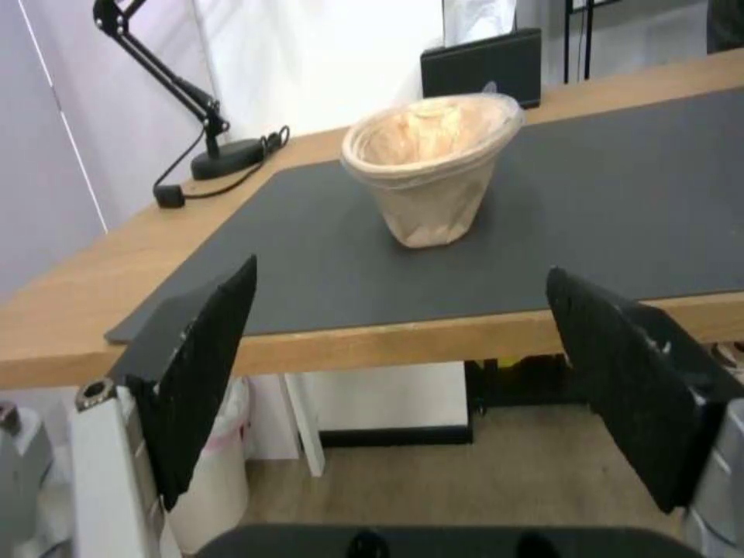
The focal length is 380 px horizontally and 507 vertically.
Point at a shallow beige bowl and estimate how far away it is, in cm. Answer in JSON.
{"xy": [431, 167], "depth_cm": 24.1}
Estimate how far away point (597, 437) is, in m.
1.071
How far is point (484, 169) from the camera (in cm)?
27.1
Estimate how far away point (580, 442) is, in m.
1.070
